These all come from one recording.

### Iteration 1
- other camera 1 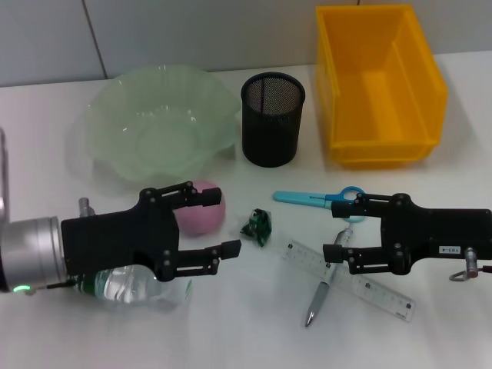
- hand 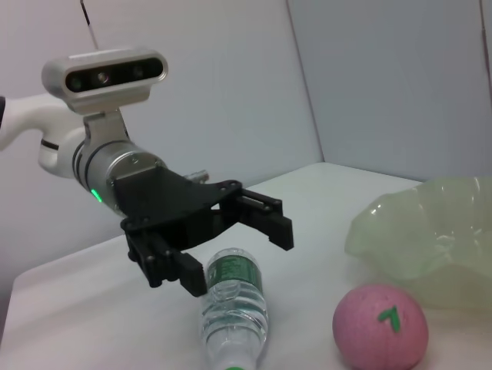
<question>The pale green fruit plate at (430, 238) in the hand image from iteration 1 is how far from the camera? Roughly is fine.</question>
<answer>roughly 50 cm</answer>
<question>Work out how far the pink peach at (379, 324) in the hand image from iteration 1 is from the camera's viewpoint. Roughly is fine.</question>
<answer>roughly 32 cm</answer>

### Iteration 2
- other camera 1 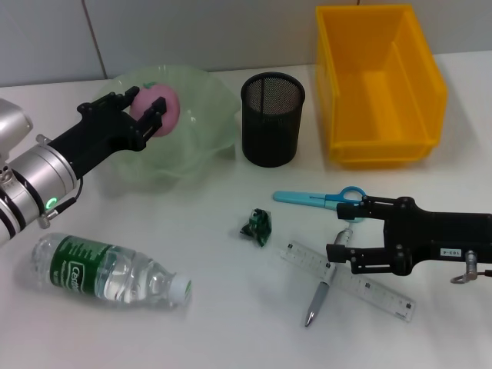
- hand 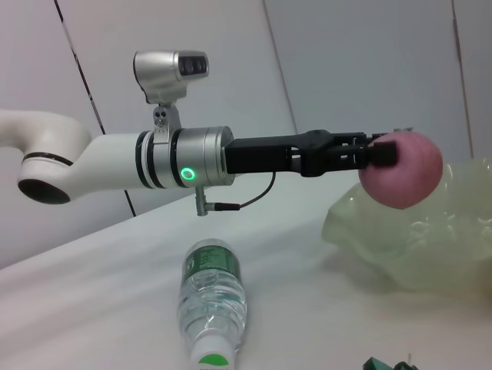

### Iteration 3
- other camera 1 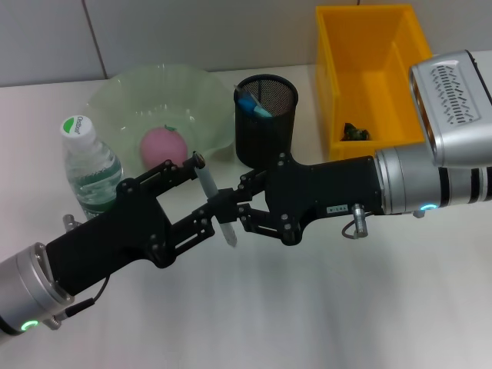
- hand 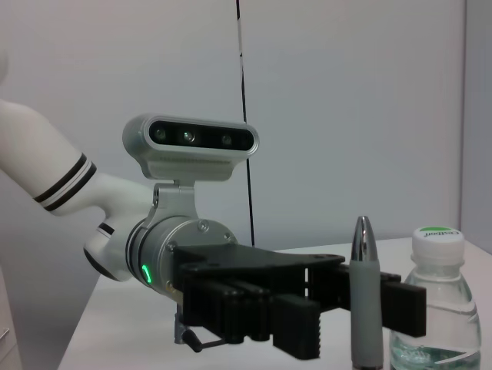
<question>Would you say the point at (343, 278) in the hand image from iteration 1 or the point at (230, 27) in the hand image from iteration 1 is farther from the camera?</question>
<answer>the point at (230, 27) in the hand image from iteration 1</answer>
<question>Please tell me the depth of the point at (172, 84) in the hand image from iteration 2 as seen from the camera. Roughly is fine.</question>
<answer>roughly 39 cm</answer>
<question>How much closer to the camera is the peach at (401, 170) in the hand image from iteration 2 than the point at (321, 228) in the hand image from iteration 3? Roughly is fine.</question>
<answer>44 cm</answer>
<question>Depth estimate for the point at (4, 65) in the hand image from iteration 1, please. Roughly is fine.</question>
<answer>roughly 75 cm</answer>
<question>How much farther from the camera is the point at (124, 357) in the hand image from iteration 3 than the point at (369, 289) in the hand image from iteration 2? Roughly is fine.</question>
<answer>7 cm</answer>
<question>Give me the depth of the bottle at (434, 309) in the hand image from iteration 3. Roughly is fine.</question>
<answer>roughly 30 cm</answer>
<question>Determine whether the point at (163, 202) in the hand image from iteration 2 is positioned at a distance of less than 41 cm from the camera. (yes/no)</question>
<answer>no</answer>
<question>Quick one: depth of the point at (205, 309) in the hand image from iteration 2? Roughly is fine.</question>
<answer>roughly 37 cm</answer>
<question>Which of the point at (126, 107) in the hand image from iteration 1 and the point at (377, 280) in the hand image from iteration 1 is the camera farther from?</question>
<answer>the point at (126, 107) in the hand image from iteration 1</answer>
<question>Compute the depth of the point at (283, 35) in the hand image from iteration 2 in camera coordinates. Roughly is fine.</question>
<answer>roughly 85 cm</answer>
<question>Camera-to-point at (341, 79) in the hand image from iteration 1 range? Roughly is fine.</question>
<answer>roughly 79 cm</answer>
